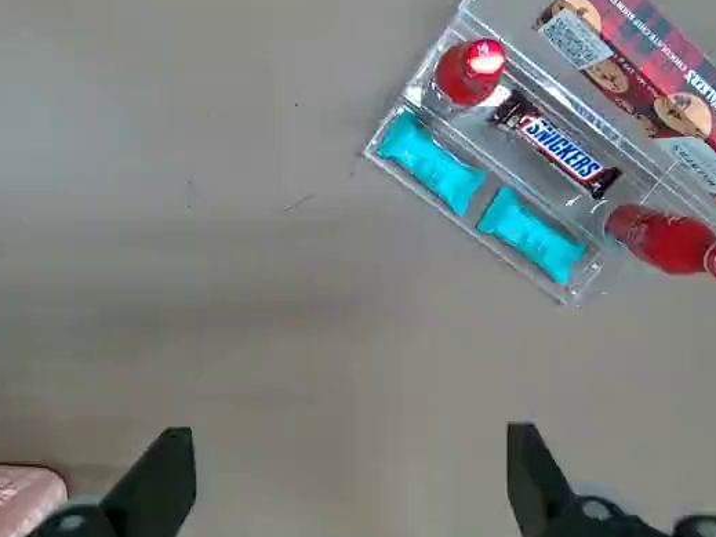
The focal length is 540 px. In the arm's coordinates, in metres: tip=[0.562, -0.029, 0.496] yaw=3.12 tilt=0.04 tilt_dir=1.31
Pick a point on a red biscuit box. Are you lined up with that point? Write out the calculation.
Red biscuit box: at (679, 82)
Spot straight below the gripper: (383, 225)
Offset right in the image ≈ 0.220 m
Offset up in the image ≈ 0.132 m
Image right, in the arm's axes = (cos(yaw), sin(yaw)) = (cos(3.12), sin(3.12)) = (-1.000, 0.022)
Image up, in the arm's axes = (-sin(yaw), cos(yaw)) = (-0.022, -1.000)
Move = offset right × image right + offset up × image up = 0.220 × (-1.000, 0.022) + 0.132 × (-0.022, -1.000) = (-0.223, -0.127) m
Target = tip + move = (0.562, -0.029) + (-0.223, -0.127) = (0.339, -0.156) m
Length of the move = √((-0.223)² + (-0.127)²) = 0.257 m
Lined up (within 0.02 m)? 0.257 ≥ 0.02, so no
